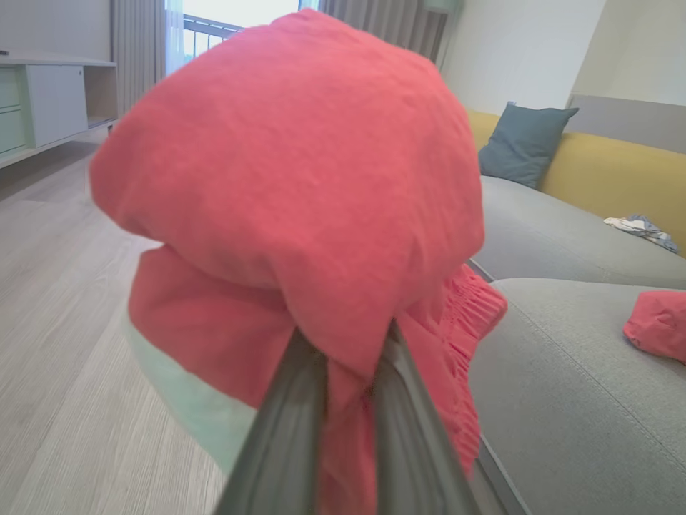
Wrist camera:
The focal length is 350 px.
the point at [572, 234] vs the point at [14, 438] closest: the point at [14, 438]
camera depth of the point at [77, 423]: 61.5 cm
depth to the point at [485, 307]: 16.2 cm
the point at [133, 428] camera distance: 62.9 cm
